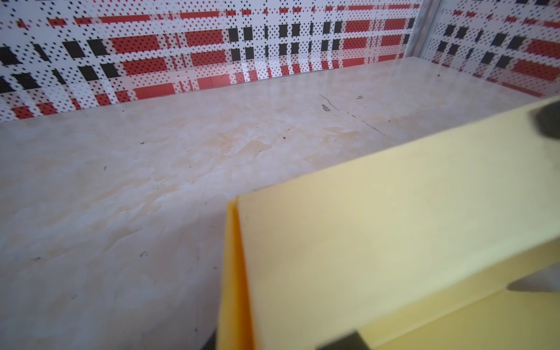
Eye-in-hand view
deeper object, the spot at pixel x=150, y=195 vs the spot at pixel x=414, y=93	spot at pixel x=414, y=93
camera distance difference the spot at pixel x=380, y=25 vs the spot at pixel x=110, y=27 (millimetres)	186
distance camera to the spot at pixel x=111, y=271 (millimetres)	142
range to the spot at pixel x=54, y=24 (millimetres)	289
